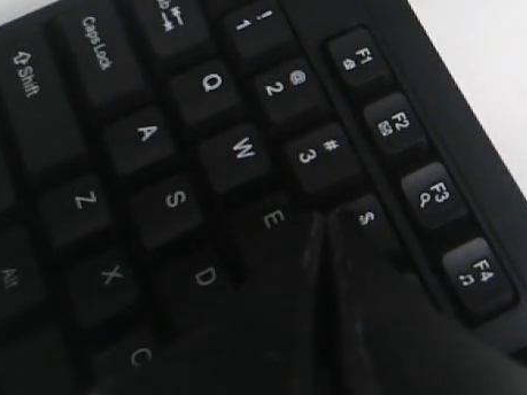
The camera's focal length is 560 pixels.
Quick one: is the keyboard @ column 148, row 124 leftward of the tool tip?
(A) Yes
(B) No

(A) Yes

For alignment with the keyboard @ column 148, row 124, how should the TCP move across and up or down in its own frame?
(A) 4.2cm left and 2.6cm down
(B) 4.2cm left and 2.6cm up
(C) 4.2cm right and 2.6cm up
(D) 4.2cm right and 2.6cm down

(B) 4.2cm left and 2.6cm up

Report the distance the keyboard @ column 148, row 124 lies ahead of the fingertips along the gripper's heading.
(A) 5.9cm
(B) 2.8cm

(B) 2.8cm

